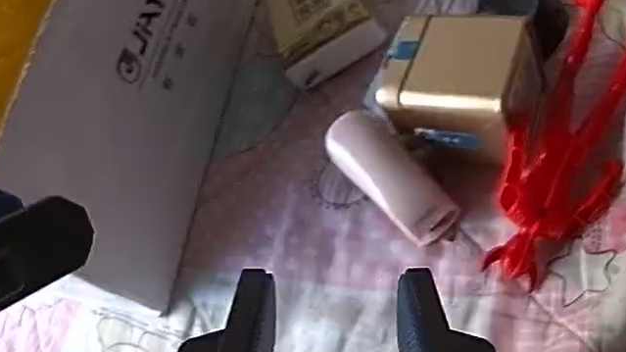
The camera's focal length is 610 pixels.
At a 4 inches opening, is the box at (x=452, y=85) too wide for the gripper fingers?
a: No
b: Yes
a
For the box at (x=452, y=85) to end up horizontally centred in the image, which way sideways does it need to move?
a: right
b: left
b
